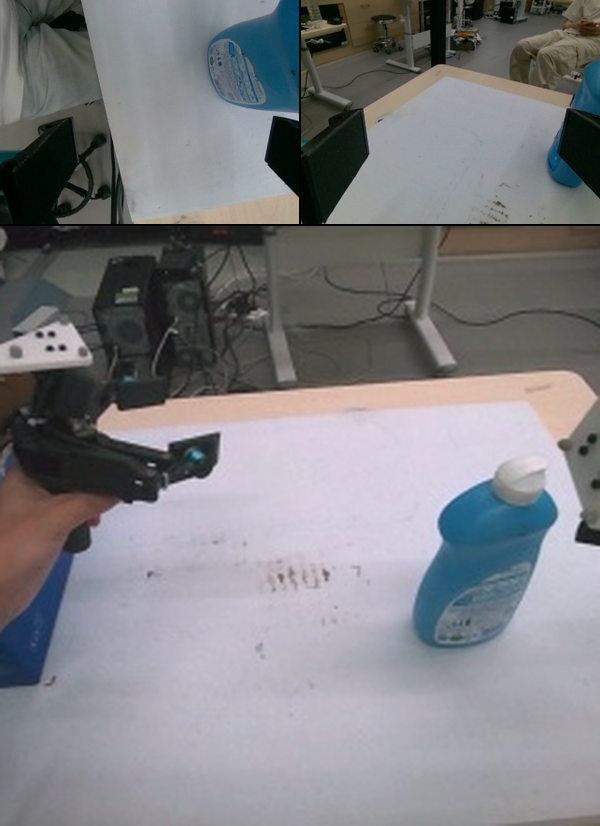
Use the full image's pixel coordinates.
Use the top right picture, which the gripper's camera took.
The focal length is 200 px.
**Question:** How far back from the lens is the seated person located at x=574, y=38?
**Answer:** About 130 cm.

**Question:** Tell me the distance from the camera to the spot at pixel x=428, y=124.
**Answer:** About 40 cm.

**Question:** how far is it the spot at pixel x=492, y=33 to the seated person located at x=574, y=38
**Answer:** About 214 cm.

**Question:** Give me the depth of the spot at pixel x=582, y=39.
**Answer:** About 126 cm.

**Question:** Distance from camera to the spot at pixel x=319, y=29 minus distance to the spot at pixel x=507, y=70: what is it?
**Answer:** About -89 cm.

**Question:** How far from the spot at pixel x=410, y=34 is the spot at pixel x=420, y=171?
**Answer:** About 181 cm.

